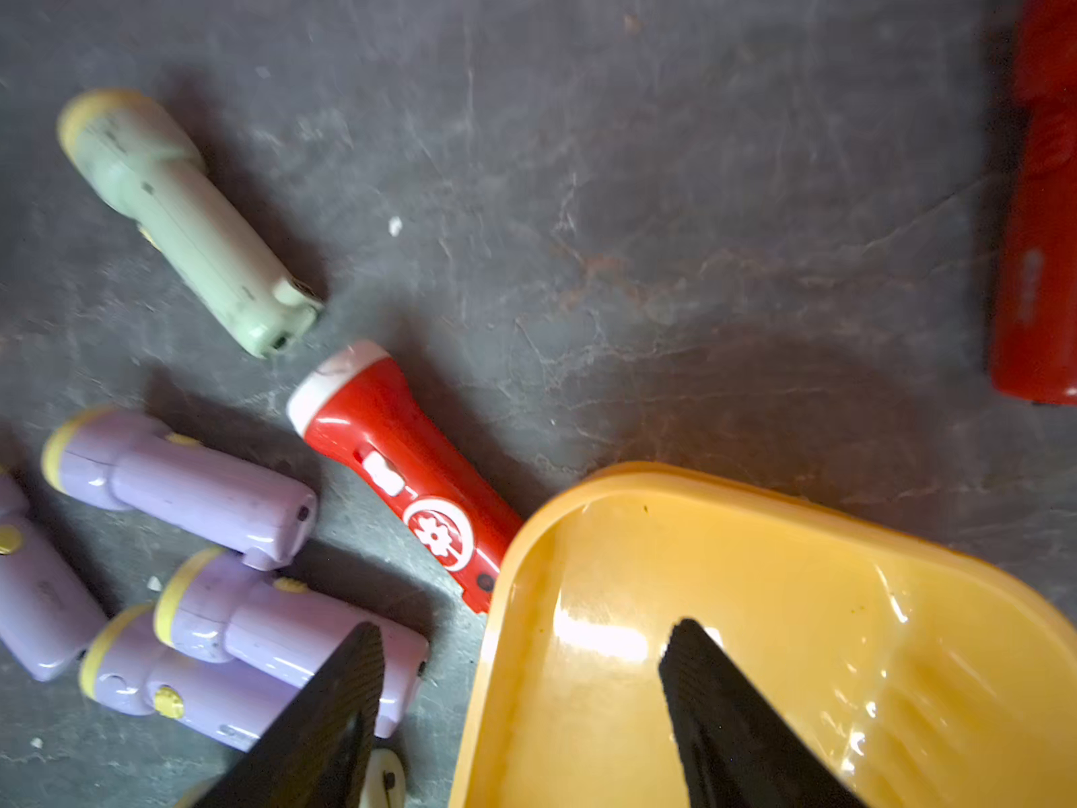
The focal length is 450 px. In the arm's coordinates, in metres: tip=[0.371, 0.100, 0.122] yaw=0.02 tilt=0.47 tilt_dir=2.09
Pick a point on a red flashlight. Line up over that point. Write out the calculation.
Red flashlight: at (355, 413)
Spot straight below the gripper: (580, 506)
Gap right in the image ≈ -0.084 m
Gap up in the image ≈ 0.040 m
Image right, in the arm's axes = (cos(yaw), sin(yaw)) = (cos(0.02), sin(0.02)) = (1.000, 0.020)
Image up, in the arm's axes = (-sin(yaw), cos(yaw)) = (-0.020, 1.000)
Move = gap right * image right + gap up * image up = -0.084 * (1.000, 0.020) + 0.040 * (-0.020, 1.000) = (-0.085, 0.038) m
New position = tip + move = (0.371, 0.100) + (-0.085, 0.038) = (0.286, 0.138) m
Distance to move = sqrt((-0.085)^2 + 0.038^2) = 0.093 m
Lined up already (within 0.02 m)? 0.093 >= 0.02, so no
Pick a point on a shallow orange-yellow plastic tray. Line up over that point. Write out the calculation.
Shallow orange-yellow plastic tray: at (933, 680)
Spot straight below the gripper: (580, 506)
Gap right in the image ≈ 0.128 m
Gap up in the image ≈ -0.048 m
Image right, in the arm's axes = (cos(yaw), sin(yaw)) = (cos(0.02), sin(0.02)) = (1.000, 0.020)
Image up, in the arm's axes = (-sin(yaw), cos(yaw)) = (-0.020, 1.000)
Move = gap right * image right + gap up * image up = 0.128 * (1.000, 0.020) + (-0.048) * (-0.020, 1.000) = (0.129, -0.045) m
New position = tip + move = (0.371, 0.100) + (0.129, -0.045) = (0.500, 0.055) m
Distance to move = sqrt(0.129^2 + (-0.045)^2) = 0.137 m
Lined up already (within 0.02 m)? 0.137 >= 0.02, so no
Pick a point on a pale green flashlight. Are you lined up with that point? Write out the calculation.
Pale green flashlight: at (130, 149)
Spot straight below the gripper: (580, 506)
Gap right in the image ≈ -0.187 m
Gap up in the image ≈ 0.142 m
Image right, in the arm's axes = (cos(yaw), sin(yaw)) = (cos(0.02), sin(0.02)) = (1.000, 0.020)
Image up, in the arm's axes = (-sin(yaw), cos(yaw)) = (-0.020, 1.000)
Move = gap right * image right + gap up * image up = -0.187 * (1.000, 0.020) + 0.142 * (-0.020, 1.000) = (-0.190, 0.138) m
New position = tip + move = (0.371, 0.100) + (-0.190, 0.138) = (0.181, 0.238) m
Distance to move = sqrt((-0.190)^2 + 0.138^2) = 0.235 m
Lined up (within 0.02 m)? 0.235 >= 0.02, so no
